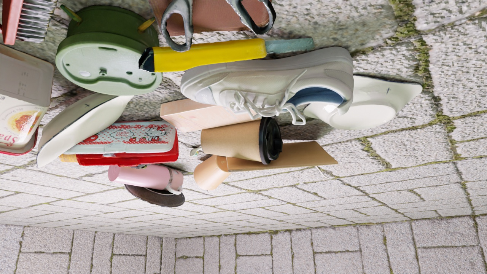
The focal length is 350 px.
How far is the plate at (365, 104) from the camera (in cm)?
59.8
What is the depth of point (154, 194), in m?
0.985
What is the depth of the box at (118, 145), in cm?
65.5
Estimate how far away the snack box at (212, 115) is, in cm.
60.6
